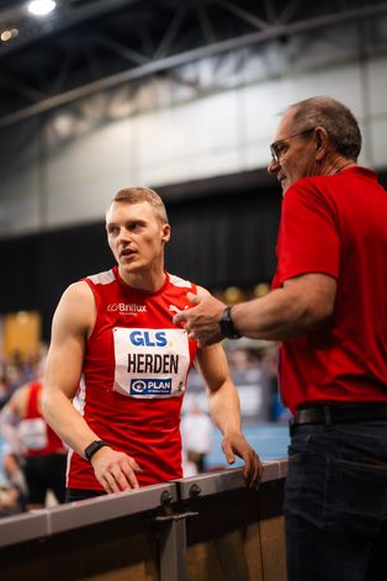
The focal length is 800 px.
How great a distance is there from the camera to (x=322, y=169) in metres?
2.03

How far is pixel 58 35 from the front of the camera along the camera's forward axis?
16.8 m

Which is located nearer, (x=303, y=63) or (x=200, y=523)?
(x=200, y=523)

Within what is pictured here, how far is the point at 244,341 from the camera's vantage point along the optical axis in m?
19.9

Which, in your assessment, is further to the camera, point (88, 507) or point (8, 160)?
point (8, 160)

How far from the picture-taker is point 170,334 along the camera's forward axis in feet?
9.19

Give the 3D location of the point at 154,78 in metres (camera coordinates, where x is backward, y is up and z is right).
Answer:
(-17.64, 4.68, -0.86)

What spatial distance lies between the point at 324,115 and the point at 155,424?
1.26 metres

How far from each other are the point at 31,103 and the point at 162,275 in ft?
57.9

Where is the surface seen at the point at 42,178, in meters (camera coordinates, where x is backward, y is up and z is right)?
(-19.26, 2.71, -3.64)

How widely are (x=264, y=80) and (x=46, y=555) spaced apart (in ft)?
49.7

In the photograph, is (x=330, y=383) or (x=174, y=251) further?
(x=174, y=251)

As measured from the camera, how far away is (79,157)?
18676 millimetres

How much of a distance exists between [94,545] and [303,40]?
14.9 metres

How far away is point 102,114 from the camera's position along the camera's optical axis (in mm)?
18423

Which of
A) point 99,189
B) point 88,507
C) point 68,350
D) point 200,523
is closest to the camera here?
point 88,507

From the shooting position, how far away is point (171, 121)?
56.8 feet

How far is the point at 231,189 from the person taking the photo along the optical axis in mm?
16082

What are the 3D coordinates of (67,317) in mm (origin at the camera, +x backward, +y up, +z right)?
(-2637, -89, -416)

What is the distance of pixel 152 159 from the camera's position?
17.4m

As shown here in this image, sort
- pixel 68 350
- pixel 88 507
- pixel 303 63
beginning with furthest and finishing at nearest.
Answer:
pixel 303 63, pixel 68 350, pixel 88 507

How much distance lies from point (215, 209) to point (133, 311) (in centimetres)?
1397

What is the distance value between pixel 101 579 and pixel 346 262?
919 mm
